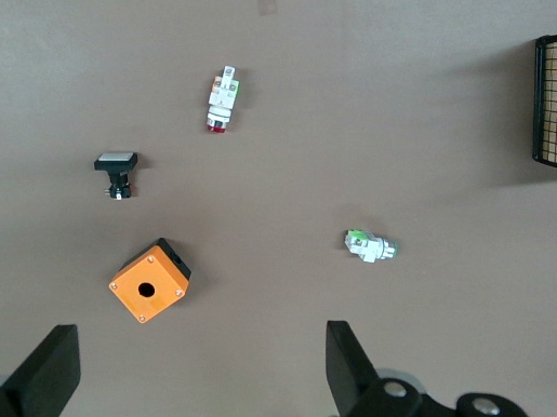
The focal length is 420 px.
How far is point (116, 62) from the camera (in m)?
0.547
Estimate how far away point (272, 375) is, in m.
0.643
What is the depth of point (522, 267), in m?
0.584
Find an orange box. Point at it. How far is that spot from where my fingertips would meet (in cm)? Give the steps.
Where the fingertips would meet: at (205, 332), depth ≈ 16.4 cm
Orange box: at (153, 280), depth ≈ 54.4 cm
Ahead = object depth - fingertip depth = 54.4 - 16.4 = 38.0 cm
Right of the fingertips ≈ -9.2 cm
Down from the fingertips ≈ 7.5 cm
Total distance = √(ahead² + right² + down²) = √(38.0² + (-9.2)² + 7.5²) = 39.8 cm
